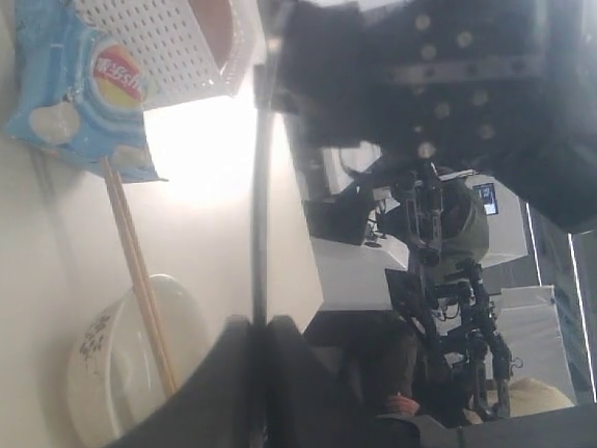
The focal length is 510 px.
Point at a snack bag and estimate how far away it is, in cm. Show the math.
Position in the image: (83, 93)
Opposite edges: (80, 166), (93, 26)
Apparent span = sqrt((93 - 80)**2 + (166 - 26)**2) = 141 px
Actual span ~ 8.7 cm
Distance from the camera = focal length * actual span / apparent span = 510 * 8.7 / 141 = 31.5 cm
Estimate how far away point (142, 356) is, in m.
0.384
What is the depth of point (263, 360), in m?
0.104
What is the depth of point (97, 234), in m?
0.384
